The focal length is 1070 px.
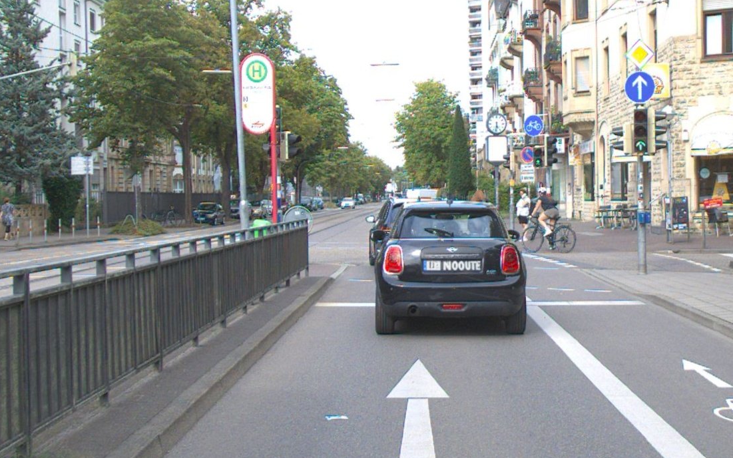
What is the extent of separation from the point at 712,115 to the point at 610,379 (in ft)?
81.7

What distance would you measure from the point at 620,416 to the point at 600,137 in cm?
4011

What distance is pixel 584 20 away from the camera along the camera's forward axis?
46.8 m

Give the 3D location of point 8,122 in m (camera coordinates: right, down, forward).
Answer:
(-16.11, -4.59, 49.93)

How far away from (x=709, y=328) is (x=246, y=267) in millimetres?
5396

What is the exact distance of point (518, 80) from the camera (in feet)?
245

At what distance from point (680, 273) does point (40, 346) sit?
51.0ft

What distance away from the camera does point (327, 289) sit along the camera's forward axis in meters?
17.4

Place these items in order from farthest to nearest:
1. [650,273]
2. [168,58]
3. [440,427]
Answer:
1. [168,58]
2. [650,273]
3. [440,427]

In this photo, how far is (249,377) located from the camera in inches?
353

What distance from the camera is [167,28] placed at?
56409 millimetres

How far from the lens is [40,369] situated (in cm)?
593

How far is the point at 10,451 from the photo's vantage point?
5.47 metres

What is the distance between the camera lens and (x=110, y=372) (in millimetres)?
7198

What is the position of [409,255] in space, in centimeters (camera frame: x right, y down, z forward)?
(45, 26, 1123)

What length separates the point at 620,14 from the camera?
1621 inches

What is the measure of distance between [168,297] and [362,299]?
22.9 ft

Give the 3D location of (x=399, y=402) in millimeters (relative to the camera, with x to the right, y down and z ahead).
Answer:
(244, 1210, 7907)

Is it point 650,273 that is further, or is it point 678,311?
point 650,273

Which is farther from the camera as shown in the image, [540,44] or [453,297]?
[540,44]

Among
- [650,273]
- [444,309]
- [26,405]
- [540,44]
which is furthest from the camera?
[540,44]

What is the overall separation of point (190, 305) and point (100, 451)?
12.7 ft

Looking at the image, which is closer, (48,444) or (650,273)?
(48,444)
